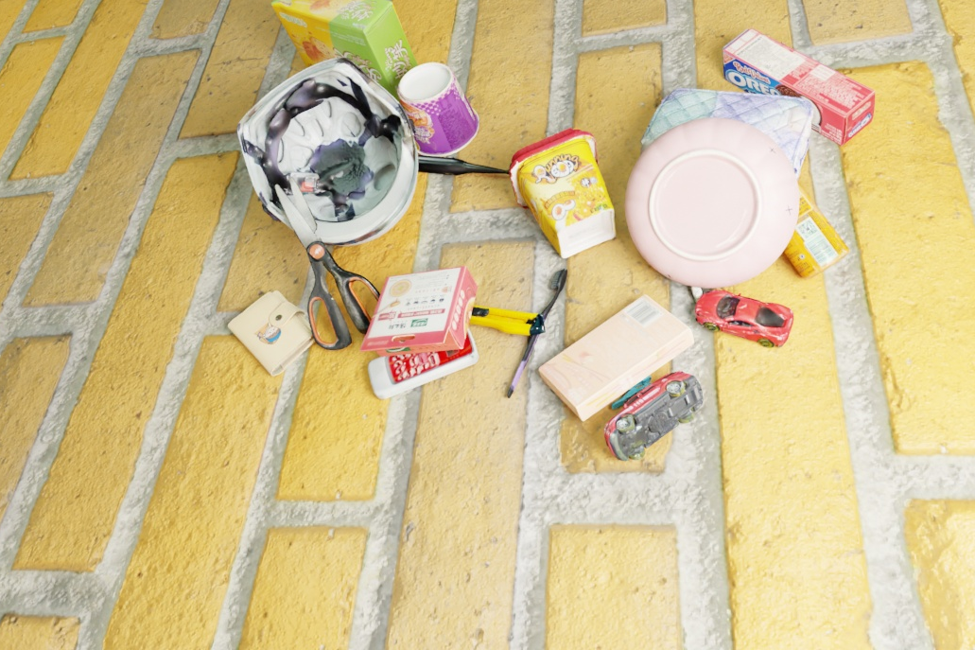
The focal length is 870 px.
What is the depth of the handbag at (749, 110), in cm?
108.7
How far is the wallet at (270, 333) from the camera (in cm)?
114.5
